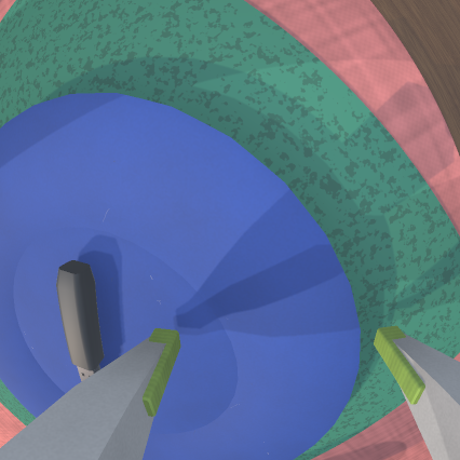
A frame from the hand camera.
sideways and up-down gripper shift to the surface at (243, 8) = left 1.2 cm and up 10.8 cm
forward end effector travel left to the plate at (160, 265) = 0.5 cm
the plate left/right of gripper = left
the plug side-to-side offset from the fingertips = left 6.6 cm
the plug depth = 6.9 cm
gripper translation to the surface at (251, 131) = left 0.9 cm, up 6.5 cm and forward 0.9 cm
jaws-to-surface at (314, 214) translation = right 1.0 cm, up 4.0 cm and forward 0.9 cm
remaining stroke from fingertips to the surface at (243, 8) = 0.9 cm
